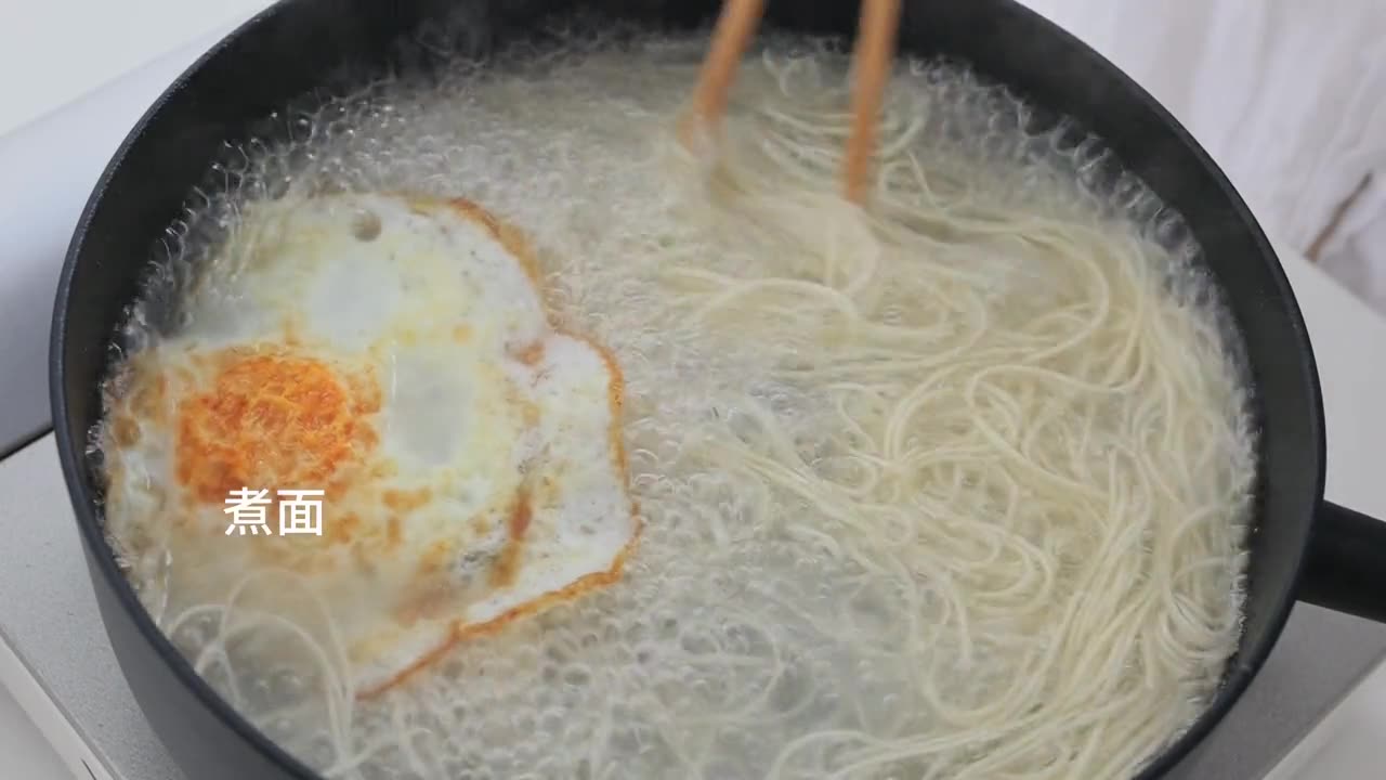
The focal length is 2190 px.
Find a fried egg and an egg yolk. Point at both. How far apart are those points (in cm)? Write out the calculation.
Fried egg: pixel (375, 428), depth ≈ 44.4 cm
Egg yolk: pixel (267, 428), depth ≈ 44.0 cm
Difference across the image ≈ 2.1 cm
Depth difference = 44.4 − 44.0 = 0.4 cm
Distance = √(difference across the image² + depth difference²) = √(2.1² + 0.4²) = 2.1 cm
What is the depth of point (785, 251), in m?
0.492
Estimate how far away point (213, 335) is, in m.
0.456
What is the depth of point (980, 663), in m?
0.431
